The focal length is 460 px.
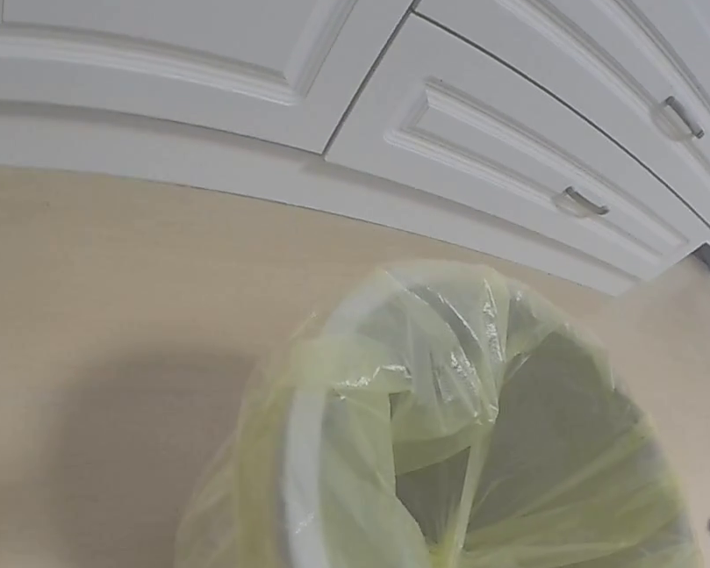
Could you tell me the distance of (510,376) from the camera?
22.9cm

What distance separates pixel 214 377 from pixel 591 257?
2.401 feet

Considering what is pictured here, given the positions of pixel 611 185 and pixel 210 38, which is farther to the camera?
pixel 611 185

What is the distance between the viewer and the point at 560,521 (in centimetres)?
21.7

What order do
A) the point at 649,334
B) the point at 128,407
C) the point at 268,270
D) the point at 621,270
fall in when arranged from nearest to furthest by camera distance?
the point at 128,407 < the point at 268,270 < the point at 621,270 < the point at 649,334

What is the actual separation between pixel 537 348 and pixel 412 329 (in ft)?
0.297

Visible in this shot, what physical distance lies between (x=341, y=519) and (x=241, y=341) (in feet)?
1.078

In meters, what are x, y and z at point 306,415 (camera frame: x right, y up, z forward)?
(-0.013, -0.036, 0.121)

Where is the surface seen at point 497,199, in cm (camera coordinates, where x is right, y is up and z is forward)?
(19.6, 12.3, 64.1)

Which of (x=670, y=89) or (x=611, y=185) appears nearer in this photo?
(x=670, y=89)

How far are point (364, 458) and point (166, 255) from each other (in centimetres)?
37.9

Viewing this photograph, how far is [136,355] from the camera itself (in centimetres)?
35.7

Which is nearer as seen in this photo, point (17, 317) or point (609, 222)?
point (17, 317)

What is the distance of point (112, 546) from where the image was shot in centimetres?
25.1

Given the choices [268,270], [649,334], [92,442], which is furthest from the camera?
[649,334]

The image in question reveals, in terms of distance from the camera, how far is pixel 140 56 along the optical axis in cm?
38.0

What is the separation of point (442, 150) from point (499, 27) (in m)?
0.159

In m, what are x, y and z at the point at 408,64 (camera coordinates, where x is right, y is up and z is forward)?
(0.053, 0.220, 0.454)

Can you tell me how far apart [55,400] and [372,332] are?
28.2 cm

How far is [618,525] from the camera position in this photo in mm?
202

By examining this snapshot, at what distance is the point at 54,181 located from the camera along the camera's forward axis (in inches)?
17.13

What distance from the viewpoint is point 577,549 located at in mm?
204

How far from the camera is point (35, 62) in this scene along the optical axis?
34.4cm
